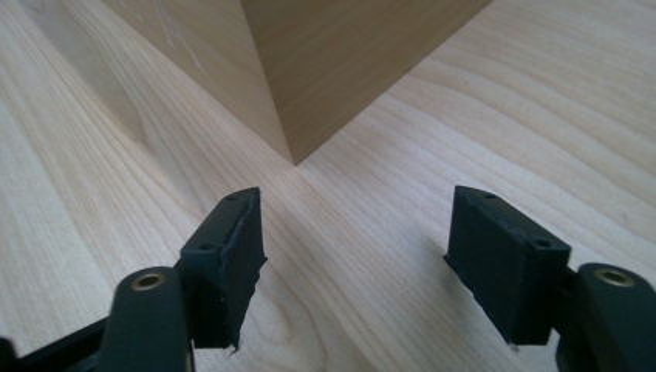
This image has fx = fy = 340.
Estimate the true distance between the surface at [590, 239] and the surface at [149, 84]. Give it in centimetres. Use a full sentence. The surface at [590, 239] and the surface at [149, 84] are 19.4 cm apart.
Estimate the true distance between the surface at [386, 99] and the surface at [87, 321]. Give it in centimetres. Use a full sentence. The surface at [386, 99] and the surface at [87, 321] are 13.8 cm apart.
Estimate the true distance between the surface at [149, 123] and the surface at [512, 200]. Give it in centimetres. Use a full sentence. The surface at [149, 123] and the surface at [512, 200] are 15.4 cm apart.
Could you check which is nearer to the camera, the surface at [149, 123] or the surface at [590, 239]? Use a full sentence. Of the surface at [149, 123] and the surface at [590, 239], the one in front from the camera's view is the surface at [590, 239].
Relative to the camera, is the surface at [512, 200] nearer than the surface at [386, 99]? yes
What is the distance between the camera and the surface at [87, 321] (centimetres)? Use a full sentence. Along the camera's viewing axis, the surface at [87, 321] is 11.2 cm out.
